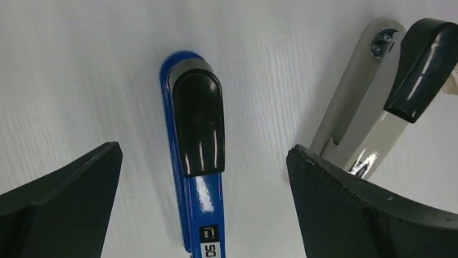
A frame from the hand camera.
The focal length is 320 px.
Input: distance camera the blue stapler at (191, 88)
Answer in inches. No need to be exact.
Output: 7 in
